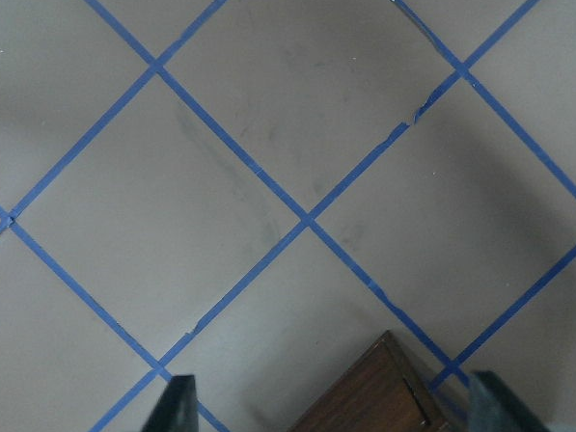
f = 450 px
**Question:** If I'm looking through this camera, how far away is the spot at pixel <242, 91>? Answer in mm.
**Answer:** 498 mm or so.

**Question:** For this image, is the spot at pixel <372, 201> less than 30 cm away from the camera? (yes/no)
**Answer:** no

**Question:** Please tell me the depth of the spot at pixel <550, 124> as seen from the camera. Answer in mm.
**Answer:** About 490 mm from the camera.

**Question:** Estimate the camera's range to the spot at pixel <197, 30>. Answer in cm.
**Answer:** 49 cm, roughly.

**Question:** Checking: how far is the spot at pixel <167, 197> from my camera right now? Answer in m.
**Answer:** That's 0.51 m.

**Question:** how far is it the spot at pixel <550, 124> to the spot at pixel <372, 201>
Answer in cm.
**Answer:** Roughly 22 cm in a straight line.

